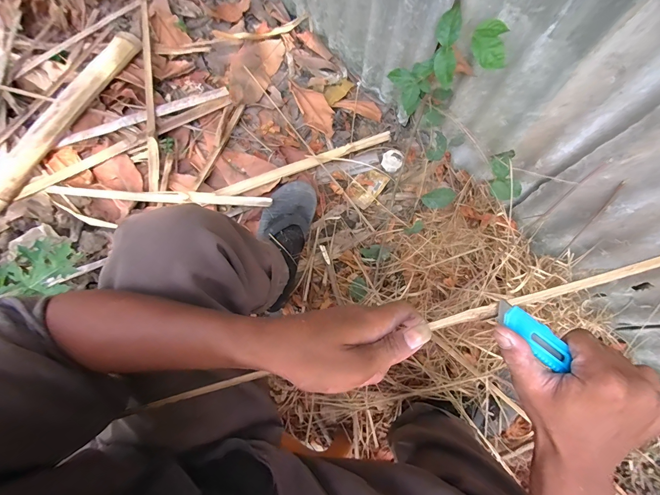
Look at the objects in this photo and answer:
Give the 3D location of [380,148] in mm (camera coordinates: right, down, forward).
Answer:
(137, -261, 842)

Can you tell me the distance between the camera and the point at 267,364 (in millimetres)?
228

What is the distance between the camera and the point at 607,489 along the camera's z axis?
225 mm

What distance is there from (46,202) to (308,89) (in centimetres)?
71.0

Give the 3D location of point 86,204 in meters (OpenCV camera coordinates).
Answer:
(-0.604, -0.109, 0.850)

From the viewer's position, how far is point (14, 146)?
837 millimetres

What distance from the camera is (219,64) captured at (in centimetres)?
96.0

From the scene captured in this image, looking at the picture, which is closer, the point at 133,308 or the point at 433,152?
the point at 133,308

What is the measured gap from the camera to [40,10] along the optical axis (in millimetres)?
1007

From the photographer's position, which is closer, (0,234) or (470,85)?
(470,85)

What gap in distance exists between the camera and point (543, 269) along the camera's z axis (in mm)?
681

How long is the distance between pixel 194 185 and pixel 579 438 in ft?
2.796

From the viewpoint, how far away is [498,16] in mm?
521

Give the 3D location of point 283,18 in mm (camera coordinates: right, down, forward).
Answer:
(-135, -686, 978)

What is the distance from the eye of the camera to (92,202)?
2.749 feet

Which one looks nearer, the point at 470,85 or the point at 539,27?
the point at 539,27

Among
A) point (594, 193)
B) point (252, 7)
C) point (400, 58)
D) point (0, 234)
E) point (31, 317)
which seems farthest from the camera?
point (252, 7)

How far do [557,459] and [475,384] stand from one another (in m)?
0.476

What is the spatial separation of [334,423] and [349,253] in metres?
0.379

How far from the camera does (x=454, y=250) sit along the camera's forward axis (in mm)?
749

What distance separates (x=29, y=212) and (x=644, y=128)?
48.89 inches

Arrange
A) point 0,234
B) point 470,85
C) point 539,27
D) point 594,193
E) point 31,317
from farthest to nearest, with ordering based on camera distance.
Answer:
point 0,234, point 470,85, point 594,193, point 539,27, point 31,317

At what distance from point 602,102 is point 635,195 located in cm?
16.3
